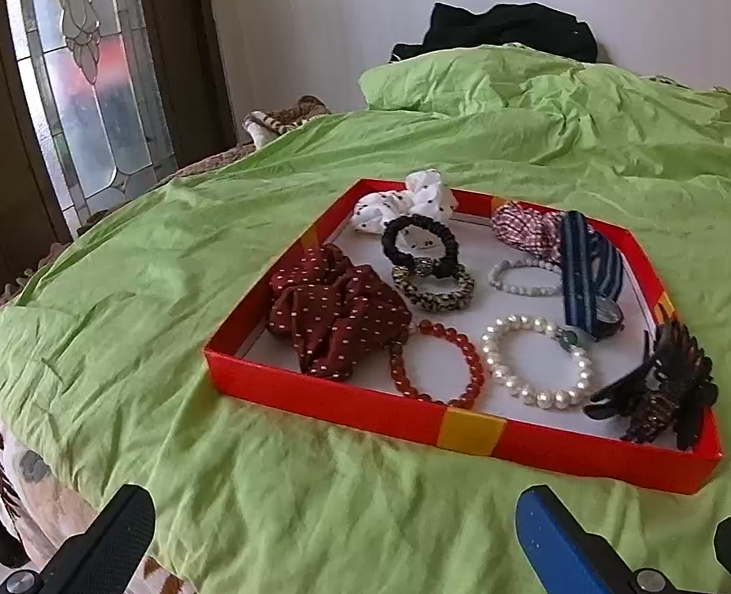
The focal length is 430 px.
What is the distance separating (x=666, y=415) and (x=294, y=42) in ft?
3.981

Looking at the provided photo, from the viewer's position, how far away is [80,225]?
2.651 feet

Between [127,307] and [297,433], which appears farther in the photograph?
[127,307]

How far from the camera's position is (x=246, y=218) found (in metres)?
0.411

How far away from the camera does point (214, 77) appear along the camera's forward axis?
1.063m

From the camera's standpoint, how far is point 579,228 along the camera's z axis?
0.211 metres

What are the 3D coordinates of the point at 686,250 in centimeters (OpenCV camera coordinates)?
(34.8, -6.6, 37.0)

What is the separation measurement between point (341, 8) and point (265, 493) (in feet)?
3.781

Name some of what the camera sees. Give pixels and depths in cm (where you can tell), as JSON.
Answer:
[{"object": "stained-glass window", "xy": [90, 38]}, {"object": "pearl bracelet", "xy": [539, 362]}, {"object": "red bead bracelet", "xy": [438, 359]}, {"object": "dark red dotted scrunchie", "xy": [337, 314], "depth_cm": 22.5}, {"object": "shallow red tray", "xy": [452, 425], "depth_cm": 17.3}]

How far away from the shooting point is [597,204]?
0.462 metres

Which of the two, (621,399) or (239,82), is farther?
(239,82)

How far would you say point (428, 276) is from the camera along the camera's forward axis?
0.989 ft

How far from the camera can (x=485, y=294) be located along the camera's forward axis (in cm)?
28.6

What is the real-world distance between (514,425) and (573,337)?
100 millimetres

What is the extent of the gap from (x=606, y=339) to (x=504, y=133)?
434mm

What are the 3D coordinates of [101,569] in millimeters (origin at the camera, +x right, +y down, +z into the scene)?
(-54, 54, 62)

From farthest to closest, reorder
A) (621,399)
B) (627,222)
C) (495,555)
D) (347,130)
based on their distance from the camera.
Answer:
(347,130)
(627,222)
(621,399)
(495,555)

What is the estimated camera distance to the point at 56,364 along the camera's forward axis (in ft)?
0.822
